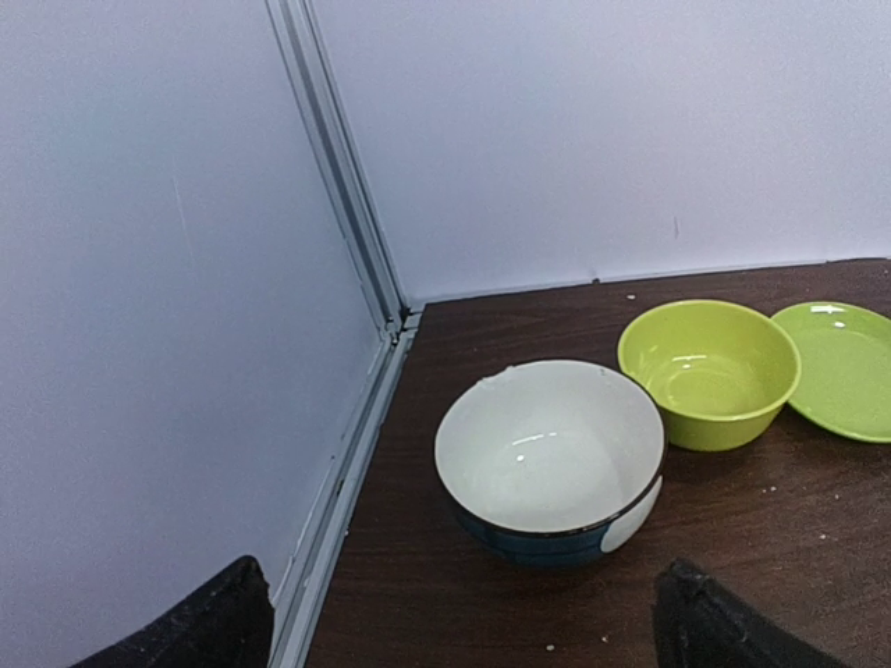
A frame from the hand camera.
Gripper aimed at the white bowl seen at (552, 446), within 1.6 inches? No.
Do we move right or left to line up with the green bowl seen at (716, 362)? The answer is right.
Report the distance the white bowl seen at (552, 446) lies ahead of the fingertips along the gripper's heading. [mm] Estimated 149 millimeters.
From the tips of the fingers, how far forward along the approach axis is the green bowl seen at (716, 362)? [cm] Looks like 20 centimeters.
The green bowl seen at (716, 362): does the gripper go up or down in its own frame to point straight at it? Go down.
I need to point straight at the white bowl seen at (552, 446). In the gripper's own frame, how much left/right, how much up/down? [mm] Move the gripper 51 millimeters to the right and 70 millimeters down.
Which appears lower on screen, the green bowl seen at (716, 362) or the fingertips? The fingertips are lower in the photo.
